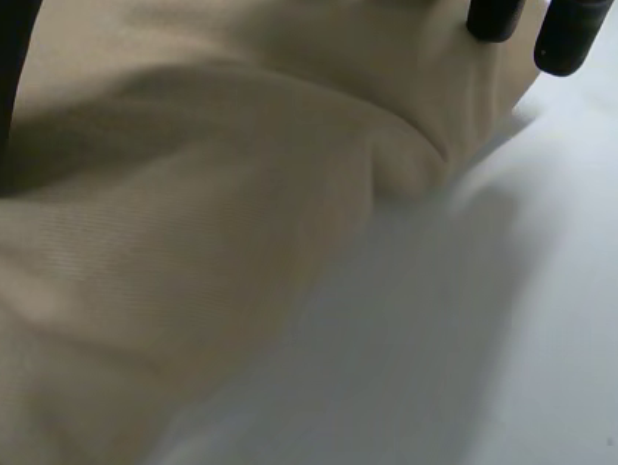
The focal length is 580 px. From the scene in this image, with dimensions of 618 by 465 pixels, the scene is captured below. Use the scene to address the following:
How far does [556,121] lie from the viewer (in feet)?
1.206

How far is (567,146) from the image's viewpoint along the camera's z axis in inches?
13.93

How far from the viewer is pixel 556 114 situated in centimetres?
37.2

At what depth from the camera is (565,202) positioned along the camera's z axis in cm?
32.6
